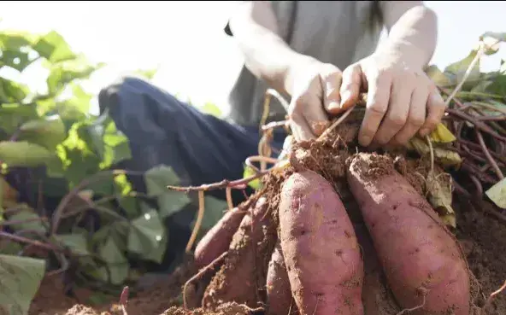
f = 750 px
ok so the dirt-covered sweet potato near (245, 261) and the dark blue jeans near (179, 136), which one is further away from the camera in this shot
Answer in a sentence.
Of the dirt-covered sweet potato near (245, 261) and the dark blue jeans near (179, 136), the more remote from the camera is the dark blue jeans.

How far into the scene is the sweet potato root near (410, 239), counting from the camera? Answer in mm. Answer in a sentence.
The sweet potato root near (410, 239) is at a depth of 677 millimeters.

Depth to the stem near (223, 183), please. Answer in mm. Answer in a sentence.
The distance from the camera to the stem near (223, 183) comes out to 765 millimeters.

